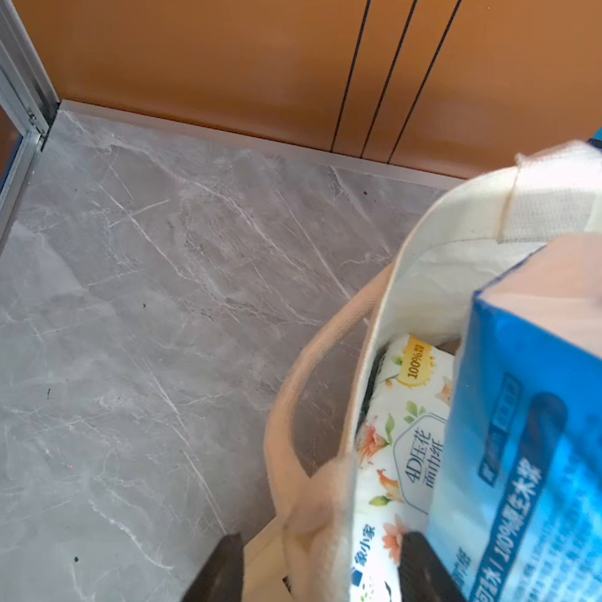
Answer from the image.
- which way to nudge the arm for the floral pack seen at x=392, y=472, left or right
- right
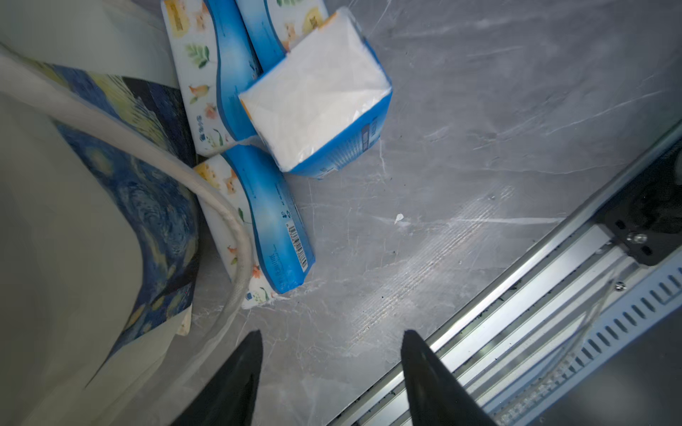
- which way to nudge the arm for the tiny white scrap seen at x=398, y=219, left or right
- right
